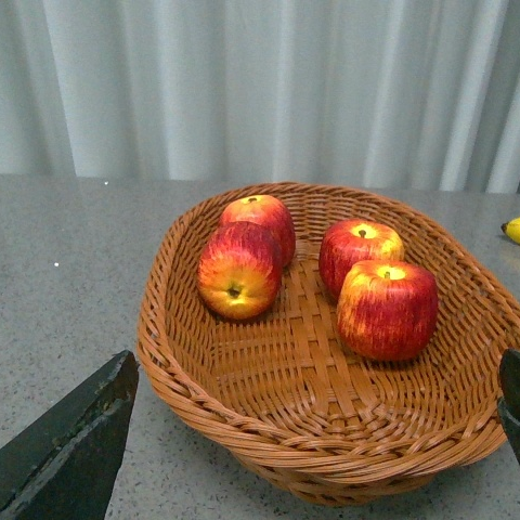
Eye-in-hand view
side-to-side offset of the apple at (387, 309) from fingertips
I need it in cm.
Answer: right by 6.3
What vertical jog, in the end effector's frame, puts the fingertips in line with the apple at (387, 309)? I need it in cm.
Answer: down by 8.9
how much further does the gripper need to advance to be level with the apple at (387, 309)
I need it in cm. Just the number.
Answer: 14.3
